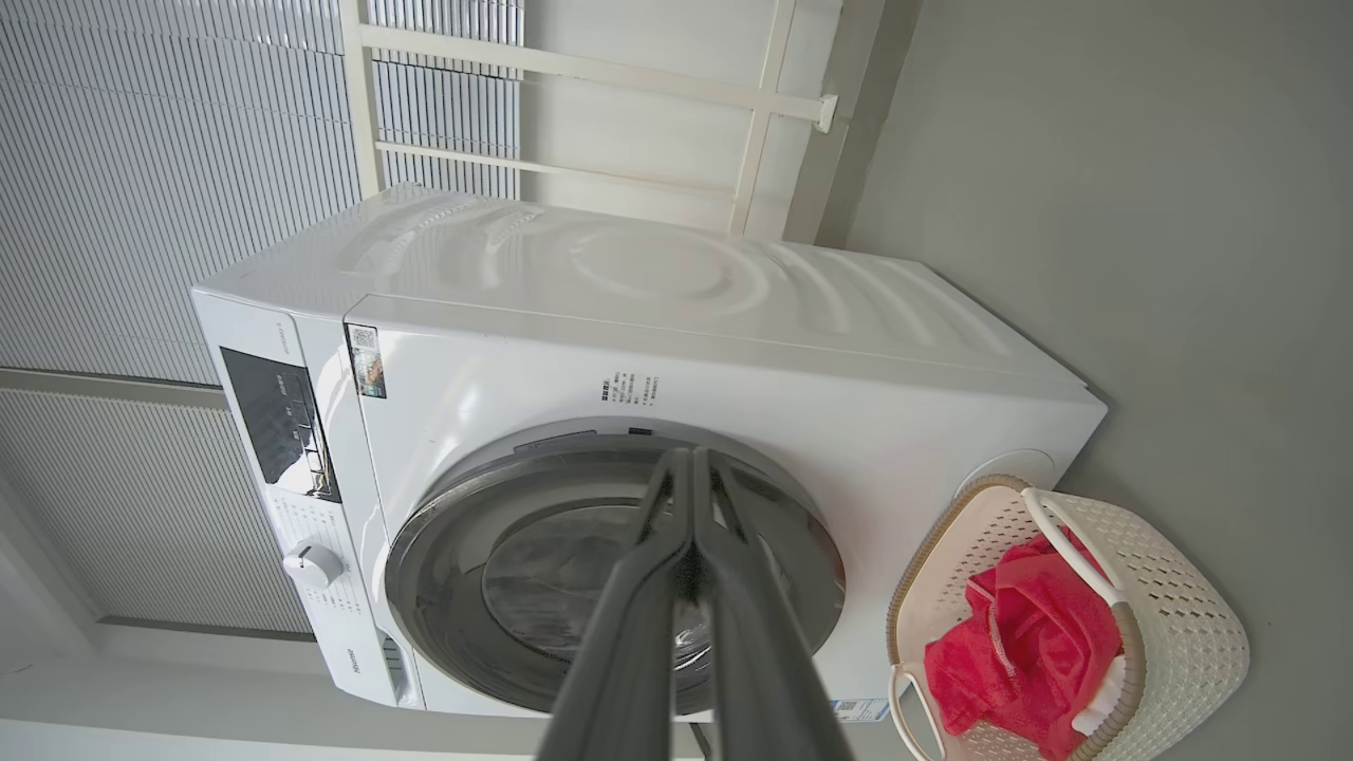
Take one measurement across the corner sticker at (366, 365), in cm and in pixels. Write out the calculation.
Physical span ≈ 6.0 cm
Edge pixels: (360, 324), (371, 397)
Apparent span = sqrt((371 - 360)^2 + (397 - 324)^2) = 74 px
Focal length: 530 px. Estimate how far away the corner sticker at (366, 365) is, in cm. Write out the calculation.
Distance = focal length * physical span / apparent span = 530 * 6.0 / 74 = 43.0 cm
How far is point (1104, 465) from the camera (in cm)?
47.1
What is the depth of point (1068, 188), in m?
0.535
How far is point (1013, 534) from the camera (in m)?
0.497
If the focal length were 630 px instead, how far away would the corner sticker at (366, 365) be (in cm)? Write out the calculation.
Distance = focal length * physical span / apparent span = 630 * 6.0 / 74 = 51.1 cm
